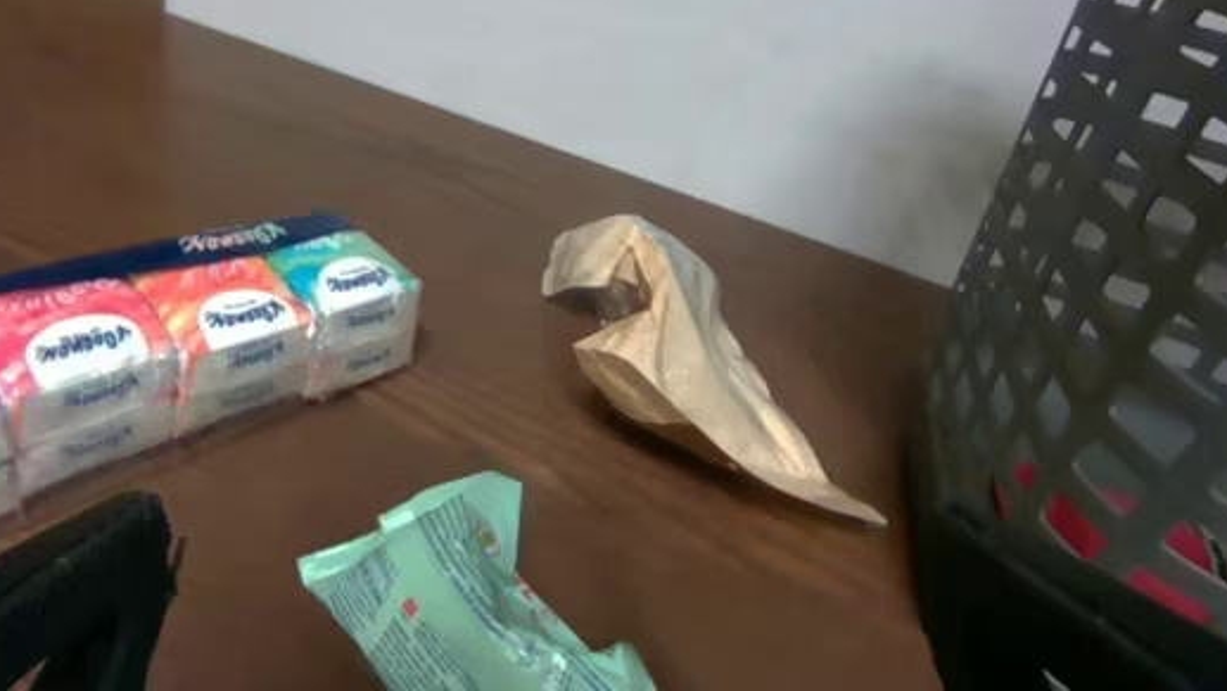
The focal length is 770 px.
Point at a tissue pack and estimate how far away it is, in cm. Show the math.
Location: (236, 319)
Opposite edges: (212, 264), (254, 405)
Apparent span = sqrt((254 - 212)^2 + (405 - 264)^2) = 147 px
Actual span ≈ 5.9 cm
Depth = focal length * actual span / apparent span = 770 * 5.9 / 147 = 30.9 cm
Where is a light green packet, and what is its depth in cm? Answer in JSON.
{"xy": [421, 587], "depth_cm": 23.5}
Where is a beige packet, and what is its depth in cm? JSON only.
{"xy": [663, 359], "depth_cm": 34.3}
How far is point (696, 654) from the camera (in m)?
0.28
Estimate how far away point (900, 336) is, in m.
0.52
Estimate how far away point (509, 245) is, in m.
0.50
